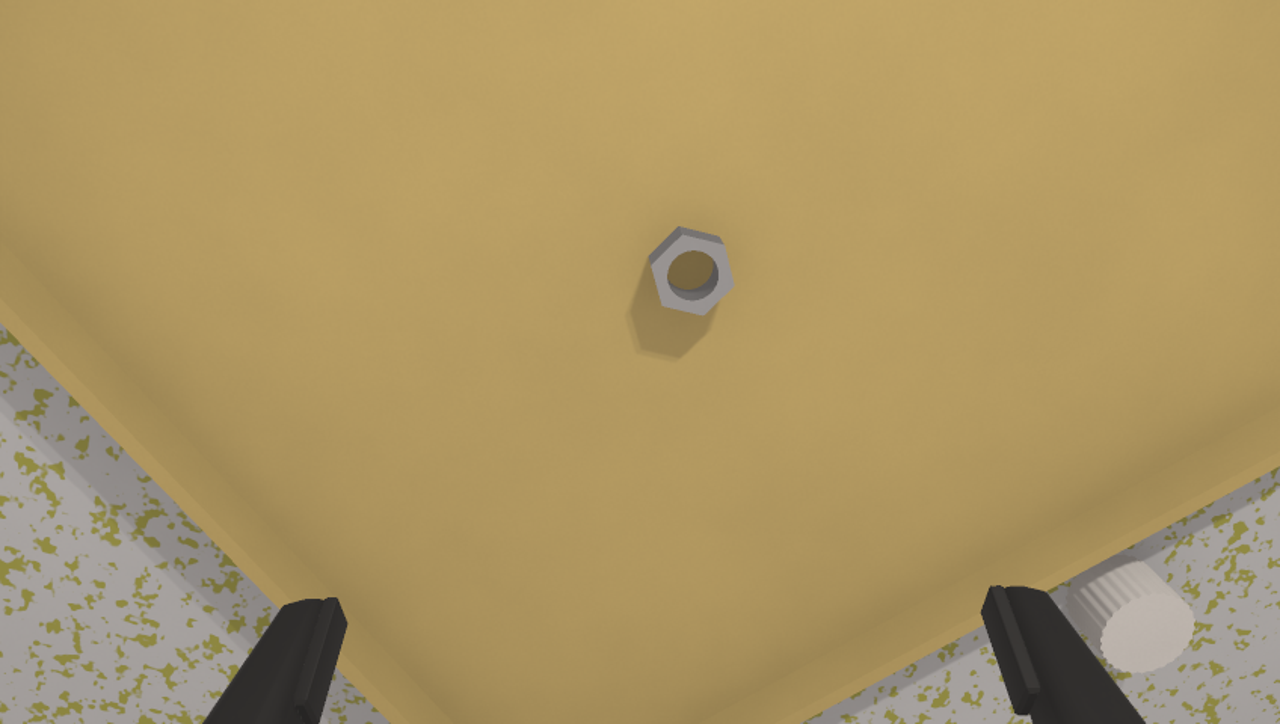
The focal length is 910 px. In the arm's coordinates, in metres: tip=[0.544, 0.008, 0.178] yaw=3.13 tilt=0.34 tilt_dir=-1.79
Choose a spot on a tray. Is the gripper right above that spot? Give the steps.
Tray: pixel (600, 451)
Going straight down, the gripper lands at: (630, 379)
Gap right in the picture ≈ -0.008 m
Gap up in the picture ≈ -0.018 m
Picture right, in the arm's axes = (cos(yaw), sin(yaw)) = (cos(3.13), sin(3.13)) = (-1.000, 0.012)
Picture up, in the arm's axes = (-sin(yaw), cos(yaw)) = (-0.012, -1.000)
Move = gap right × picture right + gap up × picture up = -0.008 × (-1.000, 0.012) + (-0.018) × (-0.012, -1.000) = (0.008, 0.018) m
Goal = tip + move = (0.544, 0.008) + (0.008, 0.018) = (0.552, 0.026) m
Length of the move = √(0.008² + 0.018²) = 0.01970 m
Lined up (within 0.02 m)? 0.01970 < 0.02, so yes
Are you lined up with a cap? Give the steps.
Cap: pixel (1129, 614)
Going straight down, the gripper lands at: (630, 379)
Gap right in the picture ≈ 0.120 m
Gap up in the picture ≈ -0.064 m
Picture right, in the arm's axes = (cos(yaw), sin(yaw)) = (cos(3.13), sin(3.13)) = (-1.000, 0.012)
Picture up, in the arm's axes = (-sin(yaw), cos(yaw)) = (-0.012, -1.000)
Move = gap right × picture right + gap up × picture up = 0.120 × (-1.000, 0.012) + (-0.064) × (-0.012, -1.000) = (-0.119, 0.065) m
Goal = tip + move = (0.544, 0.008) + (-0.119, 0.065) = (0.425, 0.073) m
Length of the move = √((-0.119)² + 0.065²) = 0.136 m
Lined up (within 0.02 m)? 0.136 ≥ 0.02, so no
